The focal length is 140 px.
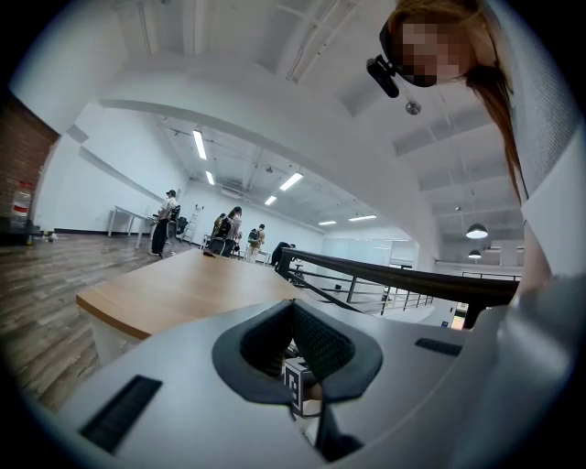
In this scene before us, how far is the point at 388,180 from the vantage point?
2550 mm

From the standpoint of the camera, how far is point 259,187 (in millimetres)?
6256

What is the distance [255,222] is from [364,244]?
5.015m

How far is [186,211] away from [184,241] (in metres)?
1.442

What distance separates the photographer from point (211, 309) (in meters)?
0.366

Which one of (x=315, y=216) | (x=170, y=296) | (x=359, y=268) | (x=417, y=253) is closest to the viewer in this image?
(x=170, y=296)

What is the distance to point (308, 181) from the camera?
4932 millimetres

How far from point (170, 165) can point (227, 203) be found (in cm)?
297.7

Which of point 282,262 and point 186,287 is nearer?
point 186,287

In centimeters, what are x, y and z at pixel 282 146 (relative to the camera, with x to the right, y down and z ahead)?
(-13.8, -113.2, 162.9)

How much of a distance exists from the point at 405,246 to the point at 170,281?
7.119 m

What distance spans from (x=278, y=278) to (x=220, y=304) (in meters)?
0.728

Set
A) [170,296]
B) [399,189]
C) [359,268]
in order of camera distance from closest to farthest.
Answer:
[170,296] < [359,268] < [399,189]

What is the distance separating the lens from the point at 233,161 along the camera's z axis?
4520mm

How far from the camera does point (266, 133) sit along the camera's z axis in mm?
1530

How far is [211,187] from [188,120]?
17.250ft

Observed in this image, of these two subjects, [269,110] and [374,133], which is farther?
[374,133]

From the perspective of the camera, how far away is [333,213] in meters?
6.739

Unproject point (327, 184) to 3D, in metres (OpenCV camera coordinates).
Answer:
(1.254, -1.769, 4.837)

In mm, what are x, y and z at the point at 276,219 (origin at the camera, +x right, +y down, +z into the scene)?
(-786, -620, 6323)

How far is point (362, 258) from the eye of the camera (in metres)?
5.682

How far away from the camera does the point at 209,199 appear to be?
5.880 meters

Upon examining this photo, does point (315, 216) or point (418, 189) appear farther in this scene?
point (315, 216)
